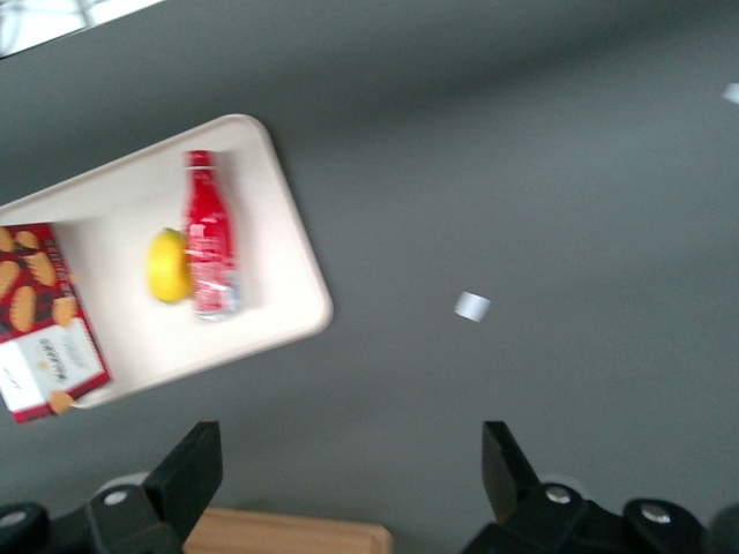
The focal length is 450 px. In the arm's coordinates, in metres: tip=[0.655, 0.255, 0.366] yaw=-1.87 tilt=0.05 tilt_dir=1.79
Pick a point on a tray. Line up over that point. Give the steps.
Tray: pixel (295, 293)
Going straight down, the gripper lands at: (382, 273)
Gap right in the image ≈ -0.105 m
Gap up in the image ≈ -0.023 m
Image right, in the arm's axes = (cos(yaw), sin(yaw)) = (cos(-1.87), sin(-1.87)) = (-0.295, -0.956)
Image up, in the arm's axes = (-sin(yaw), cos(yaw)) = (0.956, -0.295)
Move = gap right · image right + gap up · image up = -0.105 · (-0.295, -0.956) + (-0.023) · (0.956, -0.295) = (0.009, 0.107) m
New position = tip + move = (0.655, 0.255) + (0.009, 0.107) = (0.664, 0.362) m
Length of the move = √(0.009² + 0.107²) = 0.107 m
Lined up before moving (within 0.02 m)? 0.107 ≥ 0.02, so no
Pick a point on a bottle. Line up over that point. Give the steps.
Bottle: pixel (209, 245)
Going straight down, the gripper lands at: (382, 273)
Gap right in the image ≈ -0.188 m
Gap up in the image ≈ 0.040 m
Image right, in the arm's axes = (cos(yaw), sin(yaw)) = (cos(-1.87), sin(-1.87)) = (-0.295, -0.956)
Image up, in the arm's axes = (-sin(yaw), cos(yaw)) = (0.956, -0.295)
Move = gap right · image right + gap up · image up = -0.188 · (-0.295, -0.956) + 0.040 · (0.956, -0.295) = (0.094, 0.168) m
New position = tip + move = (0.655, 0.255) + (0.094, 0.168) = (0.749, 0.423) m
Length of the move = √(0.094² + 0.168²) = 0.193 m
Lined up before moving (within 0.02 m)? 0.193 ≥ 0.02, so no
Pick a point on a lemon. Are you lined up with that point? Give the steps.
Lemon: pixel (168, 267)
Going straight down, the gripper lands at: (382, 273)
Gap right in the image ≈ -0.234 m
Gap up in the image ≈ 0.018 m
Image right, in the arm's axes = (cos(yaw), sin(yaw)) = (cos(-1.87), sin(-1.87)) = (-0.295, -0.956)
Image up, in the arm's axes = (-sin(yaw), cos(yaw)) = (0.956, -0.295)
Move = gap right · image right + gap up · image up = -0.234 · (-0.295, -0.956) + 0.018 · (0.956, -0.295) = (0.086, 0.218) m
New position = tip + move = (0.655, 0.255) + (0.086, 0.218) = (0.741, 0.473) m
Length of the move = √(0.086² + 0.218²) = 0.234 m
Lined up (within 0.02 m)? 0.234 ≥ 0.02, so no
